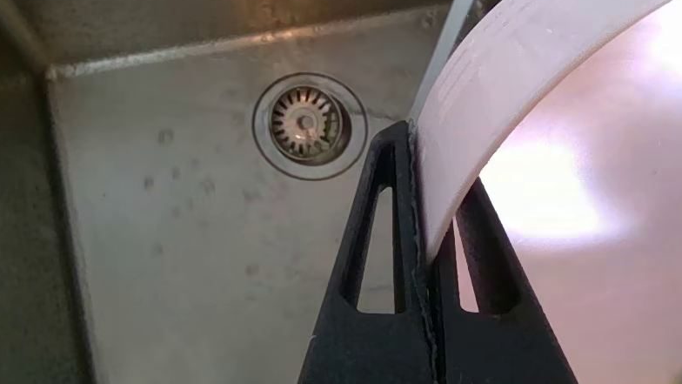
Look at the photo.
### What's the camera depth reading for the sink at 191,240, in cm?
53.2 cm.

### Is the drain strainer at 309,124 more remote from the camera than point 84,332? Return a boolean.
True

### How far back from the lens is point 226,190, in cm?
55.1 cm.

### does point 210,47 exceed 20 cm in distance from the camera
Return a boolean.
True

### How far away does point 297,178 sit from the point where this was shot, in cm?
56.4 cm.

